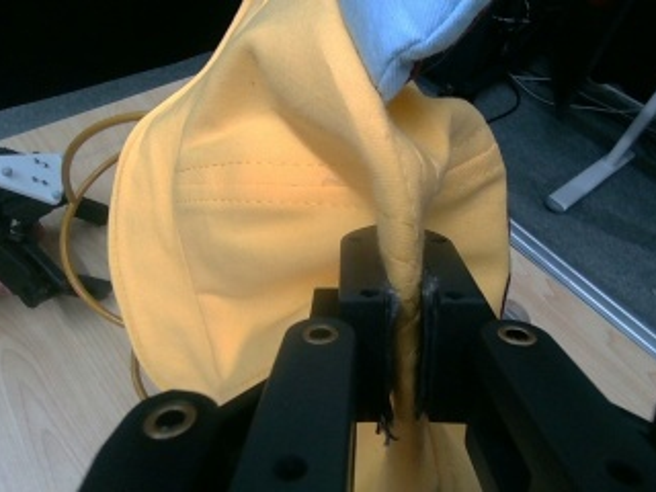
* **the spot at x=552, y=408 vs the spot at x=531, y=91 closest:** The spot at x=552, y=408.
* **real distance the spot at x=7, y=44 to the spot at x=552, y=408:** 1.59 metres.
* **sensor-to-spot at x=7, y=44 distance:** 1.24 metres.
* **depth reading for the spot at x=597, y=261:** 1.29 metres.
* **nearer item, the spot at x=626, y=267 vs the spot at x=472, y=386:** The spot at x=472, y=386.
